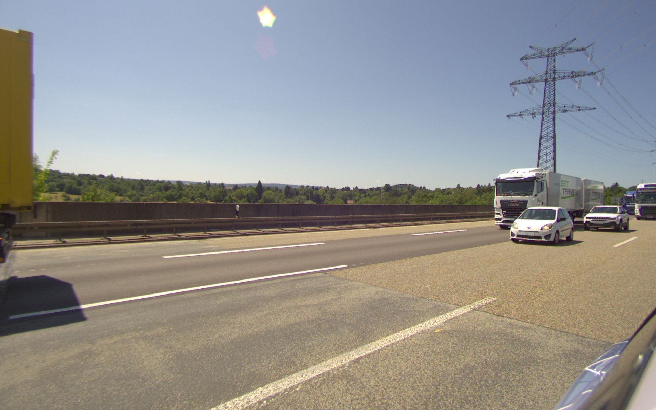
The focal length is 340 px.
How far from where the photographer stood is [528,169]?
2093cm

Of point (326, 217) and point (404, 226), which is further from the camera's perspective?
point (404, 226)

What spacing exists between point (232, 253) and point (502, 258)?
7.85m

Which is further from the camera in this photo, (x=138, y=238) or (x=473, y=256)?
(x=138, y=238)

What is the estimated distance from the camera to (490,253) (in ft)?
34.9

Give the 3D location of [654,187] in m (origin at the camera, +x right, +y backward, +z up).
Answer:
(35.22, -36.12, 1.43)

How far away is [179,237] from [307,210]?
26.7 ft

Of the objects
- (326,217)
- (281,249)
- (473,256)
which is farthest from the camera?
(326,217)

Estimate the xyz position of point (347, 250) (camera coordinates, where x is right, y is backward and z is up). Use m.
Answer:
(0.78, -10.84, -1.53)

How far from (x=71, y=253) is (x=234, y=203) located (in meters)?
7.90

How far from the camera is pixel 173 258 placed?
901cm

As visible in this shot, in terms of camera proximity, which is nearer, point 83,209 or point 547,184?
point 83,209

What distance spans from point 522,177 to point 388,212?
29.1 feet

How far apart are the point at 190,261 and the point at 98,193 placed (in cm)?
1482

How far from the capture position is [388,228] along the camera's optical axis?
69.0 ft

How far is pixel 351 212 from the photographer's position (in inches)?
883

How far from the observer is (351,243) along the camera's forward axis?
510 inches

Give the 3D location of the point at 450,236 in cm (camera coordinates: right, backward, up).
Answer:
(598, -1605, -160)

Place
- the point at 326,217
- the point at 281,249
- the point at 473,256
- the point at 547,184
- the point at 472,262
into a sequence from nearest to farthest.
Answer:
the point at 472,262
the point at 473,256
the point at 281,249
the point at 326,217
the point at 547,184

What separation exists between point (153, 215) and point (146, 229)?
622mm

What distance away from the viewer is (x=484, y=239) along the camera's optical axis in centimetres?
1464

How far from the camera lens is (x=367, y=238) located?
14693 millimetres

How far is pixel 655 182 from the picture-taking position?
37082mm
